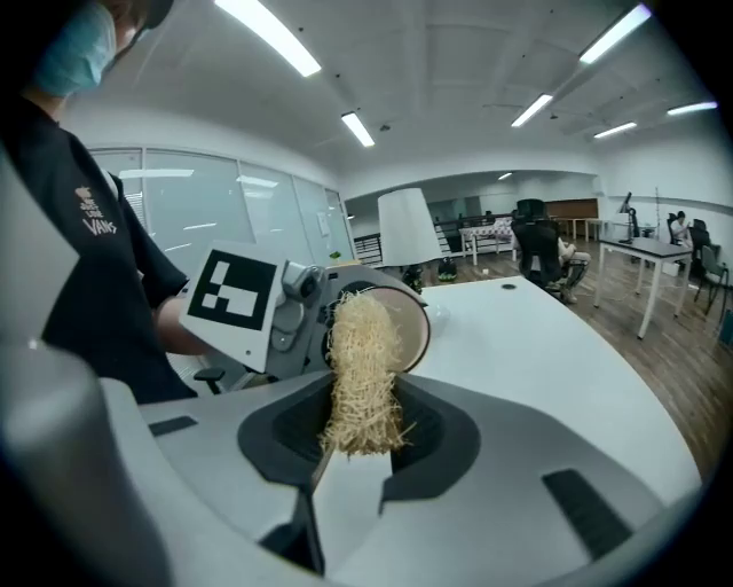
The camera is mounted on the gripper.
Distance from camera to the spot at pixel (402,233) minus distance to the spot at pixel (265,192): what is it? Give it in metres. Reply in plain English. Estimated -1.66 m.
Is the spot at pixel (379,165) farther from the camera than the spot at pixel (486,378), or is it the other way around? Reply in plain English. Probably the spot at pixel (379,165).
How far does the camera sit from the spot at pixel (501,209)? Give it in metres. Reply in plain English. Roughly 4.20 m from the viewpoint.
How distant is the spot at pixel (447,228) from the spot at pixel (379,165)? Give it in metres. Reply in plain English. 2.62 m
